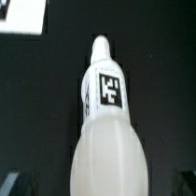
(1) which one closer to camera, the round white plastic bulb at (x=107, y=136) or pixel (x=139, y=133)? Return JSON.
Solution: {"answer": "round white plastic bulb at (x=107, y=136)"}
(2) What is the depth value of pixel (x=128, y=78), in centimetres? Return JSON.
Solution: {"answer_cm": 18.0}
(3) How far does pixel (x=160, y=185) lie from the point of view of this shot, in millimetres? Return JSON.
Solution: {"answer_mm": 147}
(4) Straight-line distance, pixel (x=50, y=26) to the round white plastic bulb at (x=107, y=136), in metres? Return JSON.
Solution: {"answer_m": 0.137}
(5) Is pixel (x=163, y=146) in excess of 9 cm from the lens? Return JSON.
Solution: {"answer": true}
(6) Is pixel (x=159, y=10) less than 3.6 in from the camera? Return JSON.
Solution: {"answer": false}
